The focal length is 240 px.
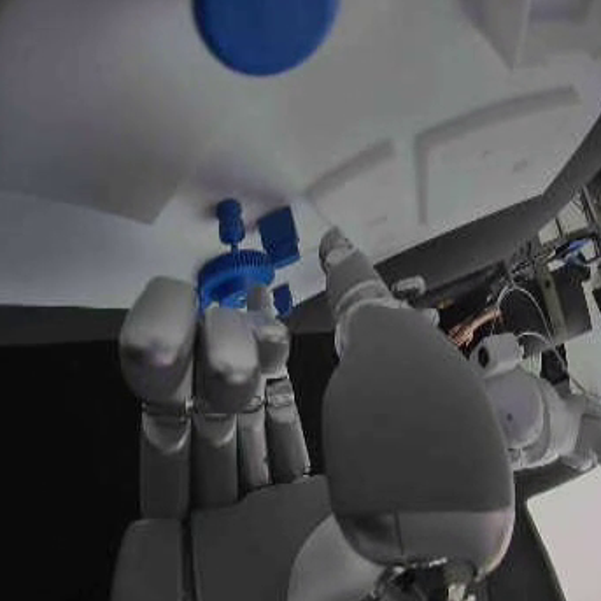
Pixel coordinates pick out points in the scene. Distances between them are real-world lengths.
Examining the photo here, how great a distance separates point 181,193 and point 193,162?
19mm

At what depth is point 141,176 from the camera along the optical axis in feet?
0.263

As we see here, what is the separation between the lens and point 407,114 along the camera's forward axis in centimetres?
9.5

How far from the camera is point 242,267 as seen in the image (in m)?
0.160

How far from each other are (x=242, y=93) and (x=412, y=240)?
0.209 meters

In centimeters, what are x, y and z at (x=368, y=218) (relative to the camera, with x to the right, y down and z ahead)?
(4.8, -4.8, 16.2)

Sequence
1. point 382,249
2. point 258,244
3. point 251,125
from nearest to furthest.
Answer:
point 251,125, point 258,244, point 382,249

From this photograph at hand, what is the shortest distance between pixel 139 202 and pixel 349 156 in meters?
0.102

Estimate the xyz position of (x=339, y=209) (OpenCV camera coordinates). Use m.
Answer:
(0.023, -0.045, 0.142)

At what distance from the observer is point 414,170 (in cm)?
13.1

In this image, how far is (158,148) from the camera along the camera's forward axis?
74mm

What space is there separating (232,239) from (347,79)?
3.06 inches

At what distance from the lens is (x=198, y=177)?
0.319 feet

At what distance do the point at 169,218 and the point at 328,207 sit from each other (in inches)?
3.50

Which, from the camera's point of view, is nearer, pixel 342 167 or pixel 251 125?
pixel 251 125

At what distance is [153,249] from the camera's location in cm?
12.6

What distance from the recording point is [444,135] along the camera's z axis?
0.102m

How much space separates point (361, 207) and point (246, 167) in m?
0.077

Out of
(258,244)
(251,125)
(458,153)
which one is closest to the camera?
(251,125)

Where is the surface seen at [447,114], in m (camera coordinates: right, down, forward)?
(0.073, -0.079, 0.095)

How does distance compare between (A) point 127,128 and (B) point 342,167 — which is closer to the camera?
(A) point 127,128

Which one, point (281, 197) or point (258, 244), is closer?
point (281, 197)

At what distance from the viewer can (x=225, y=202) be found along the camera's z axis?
117 millimetres
